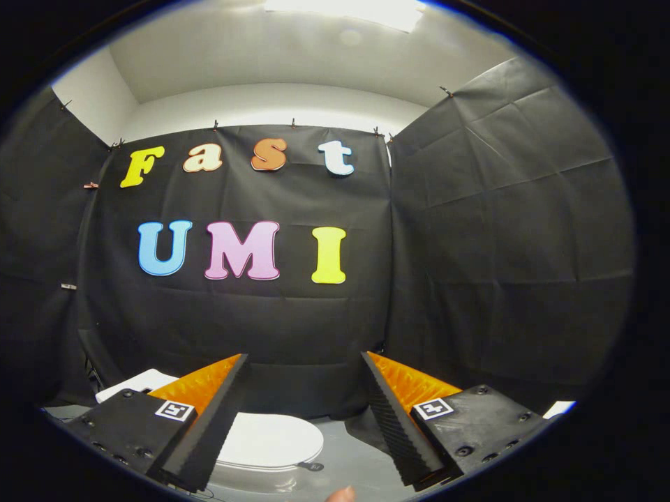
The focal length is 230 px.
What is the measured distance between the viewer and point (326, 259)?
112.3cm

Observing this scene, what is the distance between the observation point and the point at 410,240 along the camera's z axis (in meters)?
1.11

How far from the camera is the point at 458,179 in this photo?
86.3 centimetres

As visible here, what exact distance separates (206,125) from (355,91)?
1858 mm

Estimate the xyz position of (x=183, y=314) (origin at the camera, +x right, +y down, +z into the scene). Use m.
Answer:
(-0.754, 0.370, 0.906)

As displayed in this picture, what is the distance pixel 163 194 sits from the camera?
37.72 inches

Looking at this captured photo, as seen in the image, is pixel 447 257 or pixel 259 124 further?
pixel 259 124

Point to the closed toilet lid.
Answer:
(273, 439)

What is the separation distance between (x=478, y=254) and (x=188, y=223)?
4.455ft

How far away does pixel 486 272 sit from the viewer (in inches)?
28.06

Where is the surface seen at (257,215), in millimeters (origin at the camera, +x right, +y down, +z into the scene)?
(-389, -213, 1087)

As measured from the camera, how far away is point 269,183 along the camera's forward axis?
1142 millimetres

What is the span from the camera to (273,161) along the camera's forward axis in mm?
1169

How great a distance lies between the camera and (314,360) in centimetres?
103.1

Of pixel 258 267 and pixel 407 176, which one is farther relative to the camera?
pixel 407 176

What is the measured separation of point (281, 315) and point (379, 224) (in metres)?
0.75

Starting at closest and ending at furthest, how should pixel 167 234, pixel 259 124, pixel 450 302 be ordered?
1. pixel 450 302
2. pixel 167 234
3. pixel 259 124

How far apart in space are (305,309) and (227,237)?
0.57 m
